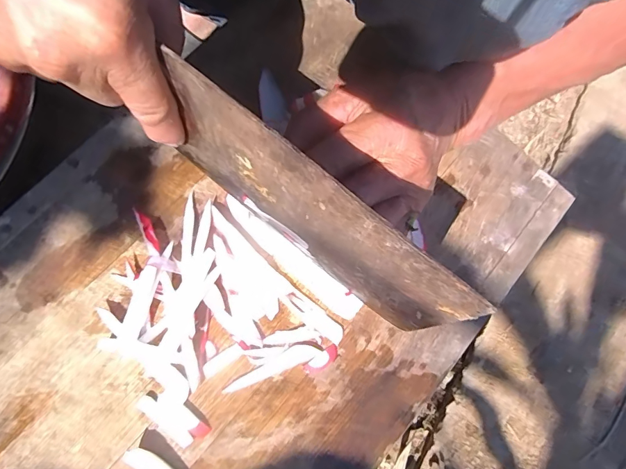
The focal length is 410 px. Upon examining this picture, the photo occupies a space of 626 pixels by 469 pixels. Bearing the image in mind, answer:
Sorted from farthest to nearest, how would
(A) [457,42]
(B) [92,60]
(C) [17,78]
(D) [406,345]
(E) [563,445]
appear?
(E) [563,445] → (C) [17,78] → (D) [406,345] → (A) [457,42] → (B) [92,60]

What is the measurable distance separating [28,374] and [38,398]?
1.6cm

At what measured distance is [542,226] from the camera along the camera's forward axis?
31.9 cm

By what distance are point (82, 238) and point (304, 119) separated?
16.5 cm

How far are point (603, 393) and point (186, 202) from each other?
477 mm

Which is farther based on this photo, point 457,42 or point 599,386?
point 599,386

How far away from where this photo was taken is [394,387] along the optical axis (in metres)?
0.27

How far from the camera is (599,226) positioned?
50.0 centimetres

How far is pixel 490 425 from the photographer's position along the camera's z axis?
1.406ft

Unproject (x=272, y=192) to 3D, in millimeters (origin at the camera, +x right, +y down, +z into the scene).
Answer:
(-21, -21, 204)

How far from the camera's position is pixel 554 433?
429 mm

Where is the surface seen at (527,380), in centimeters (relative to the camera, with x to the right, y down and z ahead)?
(23.5, 16.1, 44.7)

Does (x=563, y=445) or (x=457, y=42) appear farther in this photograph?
(x=563, y=445)

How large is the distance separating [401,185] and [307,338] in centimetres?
11.8

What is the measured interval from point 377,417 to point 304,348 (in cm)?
6.6

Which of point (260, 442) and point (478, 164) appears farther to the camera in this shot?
point (478, 164)

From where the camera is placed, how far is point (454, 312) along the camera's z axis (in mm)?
171

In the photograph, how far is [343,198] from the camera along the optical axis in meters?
0.16

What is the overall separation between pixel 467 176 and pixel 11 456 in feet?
1.17

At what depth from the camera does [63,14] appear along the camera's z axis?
0.14 metres

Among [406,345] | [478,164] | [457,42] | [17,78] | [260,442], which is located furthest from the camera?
[17,78]

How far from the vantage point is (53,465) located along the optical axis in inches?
9.15

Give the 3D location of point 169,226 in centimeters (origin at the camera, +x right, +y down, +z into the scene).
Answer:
(-9.9, -0.5, 27.8)
